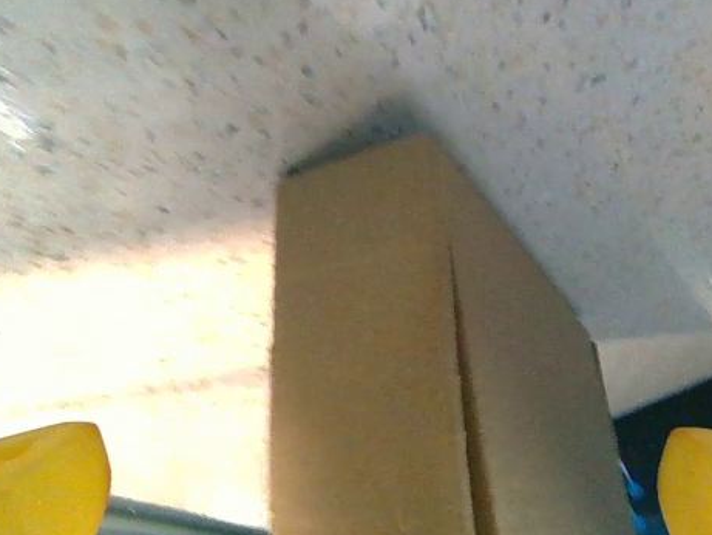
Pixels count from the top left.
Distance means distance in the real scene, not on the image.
**Question:** So how far is pixel (439, 430) from pixel (138, 95)?
**Answer:** Roughly 4.3 inches

**Question:** distance camera pixel (94, 494)
**Answer:** Roughly 3.7 inches

**Question:** Which of these two is further from the camera: pixel (440, 532), pixel (444, 56)?
**Answer:** Pixel (444, 56)

**Question:** What's the distance to pixel (439, 430) from the camera position?
**Answer:** Roughly 5.8 inches

